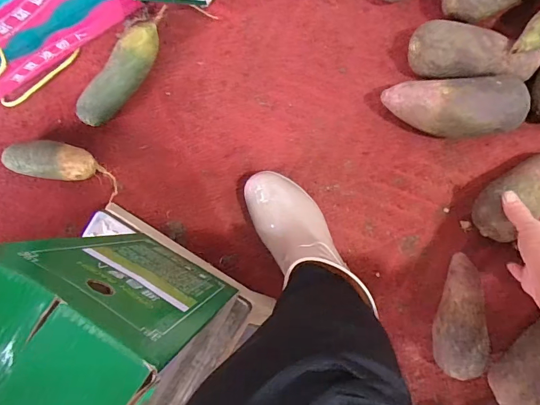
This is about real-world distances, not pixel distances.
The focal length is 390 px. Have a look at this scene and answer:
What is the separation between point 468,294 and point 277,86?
389 millimetres

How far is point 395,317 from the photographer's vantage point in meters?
0.56

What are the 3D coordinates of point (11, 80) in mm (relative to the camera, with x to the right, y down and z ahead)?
(-400, -190, 601)

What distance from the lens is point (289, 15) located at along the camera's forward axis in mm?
590

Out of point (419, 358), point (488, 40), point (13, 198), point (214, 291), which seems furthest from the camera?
point (13, 198)

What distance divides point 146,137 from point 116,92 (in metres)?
0.08

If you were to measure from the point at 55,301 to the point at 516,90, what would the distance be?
530 mm

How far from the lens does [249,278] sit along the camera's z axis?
56.6 cm

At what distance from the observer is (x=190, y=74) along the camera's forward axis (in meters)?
0.60

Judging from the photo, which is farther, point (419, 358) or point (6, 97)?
point (6, 97)

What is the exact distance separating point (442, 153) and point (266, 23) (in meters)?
0.33

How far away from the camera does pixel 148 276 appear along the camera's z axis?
13.24 inches

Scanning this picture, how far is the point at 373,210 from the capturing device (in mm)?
563

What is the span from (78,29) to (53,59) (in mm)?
69

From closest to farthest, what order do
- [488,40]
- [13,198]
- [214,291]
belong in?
[214,291] < [488,40] < [13,198]

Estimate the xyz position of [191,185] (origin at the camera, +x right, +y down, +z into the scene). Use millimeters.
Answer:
(-121, -26, 594)

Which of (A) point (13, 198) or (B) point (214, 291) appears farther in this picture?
(A) point (13, 198)

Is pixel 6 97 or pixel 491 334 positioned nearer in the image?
pixel 491 334

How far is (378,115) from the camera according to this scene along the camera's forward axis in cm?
56.9

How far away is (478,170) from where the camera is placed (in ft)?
1.79

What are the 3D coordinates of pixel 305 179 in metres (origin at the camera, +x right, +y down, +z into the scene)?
(0.052, -0.033, 0.573)

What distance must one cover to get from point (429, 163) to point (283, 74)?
251mm

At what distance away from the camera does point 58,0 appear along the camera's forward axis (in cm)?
51.4
